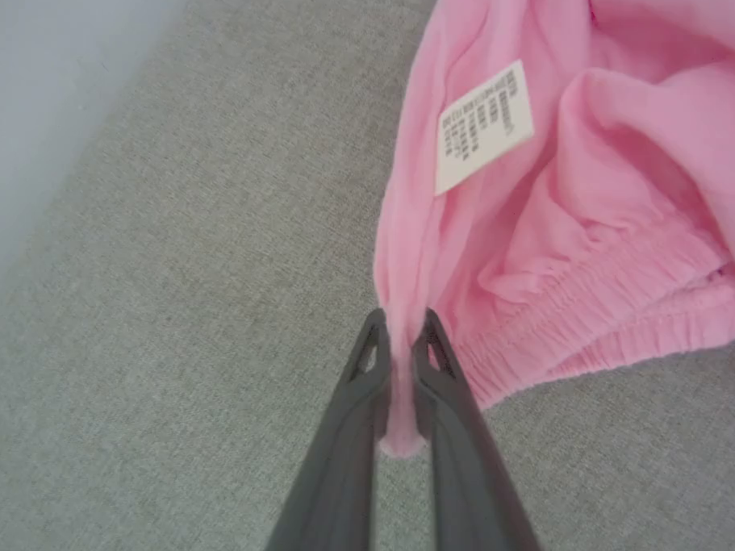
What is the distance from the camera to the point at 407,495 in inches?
5.56

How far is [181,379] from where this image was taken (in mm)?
175

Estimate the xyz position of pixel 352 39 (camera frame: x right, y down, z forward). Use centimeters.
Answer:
(-0.7, -10.8, 17.9)

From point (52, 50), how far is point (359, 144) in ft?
0.616

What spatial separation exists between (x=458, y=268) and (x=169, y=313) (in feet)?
0.420

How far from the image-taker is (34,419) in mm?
195

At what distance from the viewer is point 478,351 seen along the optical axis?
126 millimetres

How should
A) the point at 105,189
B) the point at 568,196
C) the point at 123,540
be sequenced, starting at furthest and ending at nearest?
the point at 105,189 > the point at 123,540 > the point at 568,196

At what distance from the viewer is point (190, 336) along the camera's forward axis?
0.177 metres

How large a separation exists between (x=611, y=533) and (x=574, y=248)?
9.8 centimetres

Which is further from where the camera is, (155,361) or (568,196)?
(155,361)

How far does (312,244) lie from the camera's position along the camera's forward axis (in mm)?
167

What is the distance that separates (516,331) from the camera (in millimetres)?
123

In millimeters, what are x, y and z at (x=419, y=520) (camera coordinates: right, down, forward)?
(18, 86, 140)

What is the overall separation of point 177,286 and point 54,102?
0.138 metres

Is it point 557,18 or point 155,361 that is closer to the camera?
point 557,18

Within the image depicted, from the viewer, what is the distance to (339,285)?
161 mm
